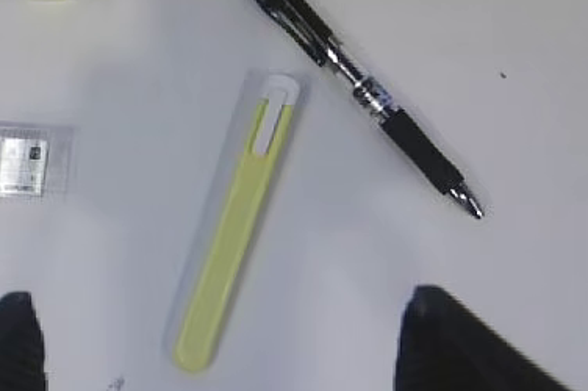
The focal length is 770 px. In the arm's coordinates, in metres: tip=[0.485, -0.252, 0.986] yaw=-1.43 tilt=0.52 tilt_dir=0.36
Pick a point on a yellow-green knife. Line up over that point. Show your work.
Yellow-green knife: pixel (235, 218)
Spot straight below the gripper: (266, 248)
Offset right in the image ≈ -0.011 m
Offset up in the image ≈ 0.013 m
Image right, in the arm's axes = (cos(yaw), sin(yaw)) = (cos(-1.43), sin(-1.43)) = (0.140, -0.990)
Image up, in the arm's axes = (-sin(yaw), cos(yaw)) = (0.990, 0.140)
Move = offset right · image right + offset up · image up = -0.011 · (0.140, -0.990) + 0.013 · (0.990, 0.140) = (0.011, 0.013) m
Goal = tip + move = (0.485, -0.252) + (0.011, 0.013) = (0.496, -0.239) m
Length of the move = √(0.011² + 0.013²) = 0.017 m
Lined up already (within 0.02 m)? 0.017 < 0.02, so yes
